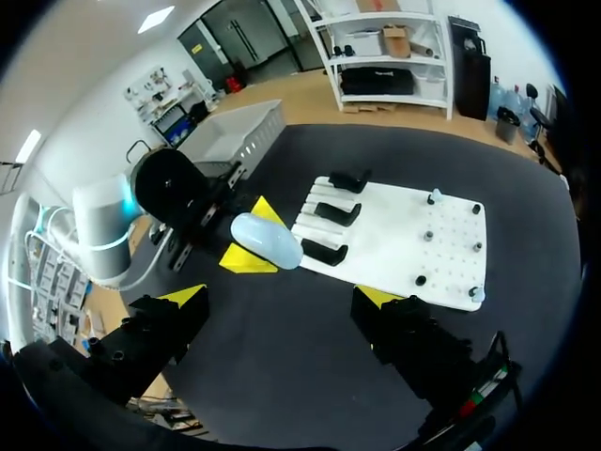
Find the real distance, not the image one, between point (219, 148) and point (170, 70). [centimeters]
Around 432.5 centimeters, point to point.
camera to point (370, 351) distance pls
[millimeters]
Somewhere near 177 millimeters.
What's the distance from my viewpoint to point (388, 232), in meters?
Somewhere near 0.242 meters.
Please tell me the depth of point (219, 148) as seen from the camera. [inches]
Roughly 23.5 inches.
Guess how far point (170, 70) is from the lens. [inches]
It's roughly 109.8 inches from the lens.
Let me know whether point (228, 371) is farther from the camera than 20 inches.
No.
